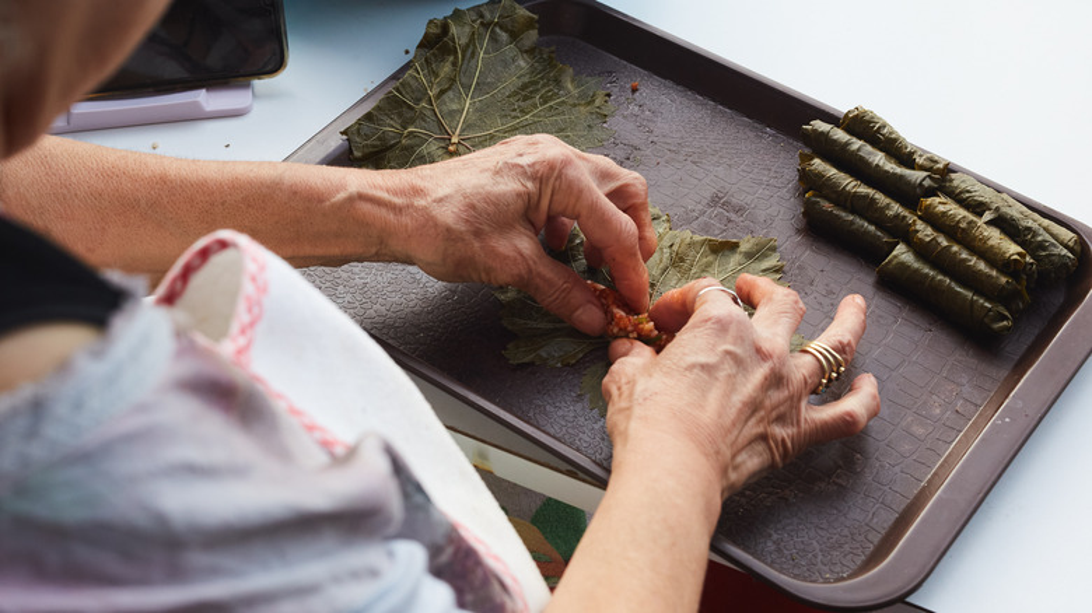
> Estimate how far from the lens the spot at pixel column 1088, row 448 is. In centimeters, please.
around 54.0 centimeters
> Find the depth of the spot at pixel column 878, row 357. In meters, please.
around 0.561 meters
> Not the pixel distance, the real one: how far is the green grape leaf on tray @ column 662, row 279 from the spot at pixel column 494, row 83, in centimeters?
around 17.1 centimeters
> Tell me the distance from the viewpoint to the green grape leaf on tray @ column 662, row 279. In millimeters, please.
around 597 millimeters
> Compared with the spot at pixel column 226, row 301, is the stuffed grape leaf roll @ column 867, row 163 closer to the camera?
no
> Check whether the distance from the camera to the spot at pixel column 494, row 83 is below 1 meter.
yes
